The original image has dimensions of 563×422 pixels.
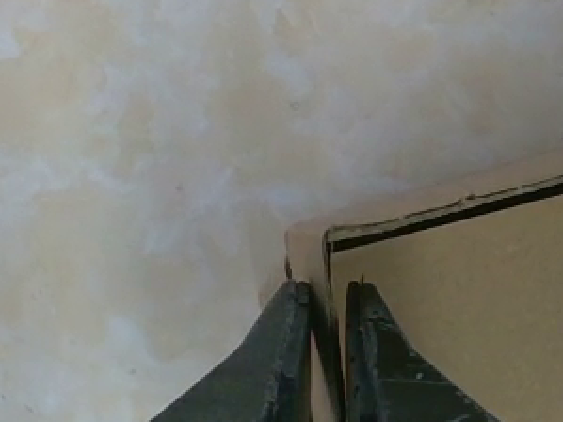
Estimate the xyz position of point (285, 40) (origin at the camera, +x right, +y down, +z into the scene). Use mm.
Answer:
(2, -78, 373)

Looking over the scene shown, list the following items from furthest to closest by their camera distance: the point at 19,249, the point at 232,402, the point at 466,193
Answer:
the point at 19,249, the point at 466,193, the point at 232,402

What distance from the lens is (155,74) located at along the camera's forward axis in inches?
14.47

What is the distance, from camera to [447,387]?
95mm

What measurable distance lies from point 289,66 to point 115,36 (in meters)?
0.08

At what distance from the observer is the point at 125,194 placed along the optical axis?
359mm

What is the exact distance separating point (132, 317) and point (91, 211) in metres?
0.05

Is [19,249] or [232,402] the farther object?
[19,249]

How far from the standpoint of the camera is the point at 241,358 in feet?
0.35

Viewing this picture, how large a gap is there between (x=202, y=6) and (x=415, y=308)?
23.7 cm

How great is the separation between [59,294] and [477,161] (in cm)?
19.4

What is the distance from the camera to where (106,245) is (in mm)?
356

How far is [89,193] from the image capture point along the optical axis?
358 millimetres

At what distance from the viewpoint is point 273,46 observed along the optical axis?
14.65 inches

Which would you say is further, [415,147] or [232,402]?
[415,147]

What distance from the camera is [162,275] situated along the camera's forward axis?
0.35m

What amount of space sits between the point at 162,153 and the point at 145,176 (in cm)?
1.2

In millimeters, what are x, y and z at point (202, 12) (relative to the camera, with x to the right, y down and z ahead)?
(-36, -91, 373)

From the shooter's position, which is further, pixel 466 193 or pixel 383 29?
pixel 383 29

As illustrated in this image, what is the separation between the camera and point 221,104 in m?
0.37

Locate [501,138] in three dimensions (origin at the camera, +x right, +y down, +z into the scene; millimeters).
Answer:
(103, -34, 374)

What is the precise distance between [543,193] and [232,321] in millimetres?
196

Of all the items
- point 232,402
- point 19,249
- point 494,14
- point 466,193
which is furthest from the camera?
point 494,14
